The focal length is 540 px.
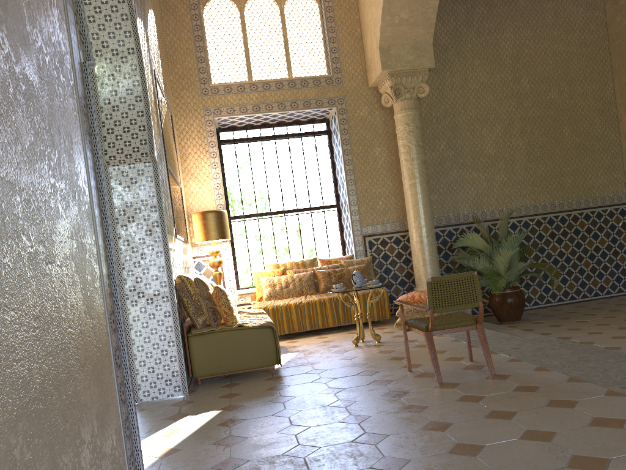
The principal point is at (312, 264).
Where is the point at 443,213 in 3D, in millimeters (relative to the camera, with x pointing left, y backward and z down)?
(-3118, -12931, -1241)

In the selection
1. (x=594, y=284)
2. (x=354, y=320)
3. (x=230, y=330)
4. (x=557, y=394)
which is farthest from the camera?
(x=594, y=284)

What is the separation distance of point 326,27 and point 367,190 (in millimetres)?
3867

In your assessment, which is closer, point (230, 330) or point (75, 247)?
point (75, 247)

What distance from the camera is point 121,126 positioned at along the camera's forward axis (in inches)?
275

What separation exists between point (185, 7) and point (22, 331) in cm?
1177

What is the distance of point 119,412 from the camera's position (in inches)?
135

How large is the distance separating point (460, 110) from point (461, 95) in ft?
1.15

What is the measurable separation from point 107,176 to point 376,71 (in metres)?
7.09

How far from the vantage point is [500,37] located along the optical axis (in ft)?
43.2

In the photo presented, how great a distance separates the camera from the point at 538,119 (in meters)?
13.3

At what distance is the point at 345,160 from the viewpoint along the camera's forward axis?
12.6 metres

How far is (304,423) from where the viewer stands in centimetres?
529

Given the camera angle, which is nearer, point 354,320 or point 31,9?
point 31,9

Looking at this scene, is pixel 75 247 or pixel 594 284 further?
pixel 594 284

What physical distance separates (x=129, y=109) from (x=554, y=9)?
37.2 ft

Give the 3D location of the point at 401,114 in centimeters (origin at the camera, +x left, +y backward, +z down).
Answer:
(-194, -1191, -331)

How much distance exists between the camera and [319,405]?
19.3 ft

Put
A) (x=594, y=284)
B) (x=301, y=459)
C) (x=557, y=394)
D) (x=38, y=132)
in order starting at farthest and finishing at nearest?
(x=594, y=284)
(x=557, y=394)
(x=301, y=459)
(x=38, y=132)

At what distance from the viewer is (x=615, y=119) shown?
13604mm

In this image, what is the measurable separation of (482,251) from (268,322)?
6278 millimetres

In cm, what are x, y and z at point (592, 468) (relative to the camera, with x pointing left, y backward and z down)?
(-183, -355, 133)

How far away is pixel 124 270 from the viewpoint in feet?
23.1
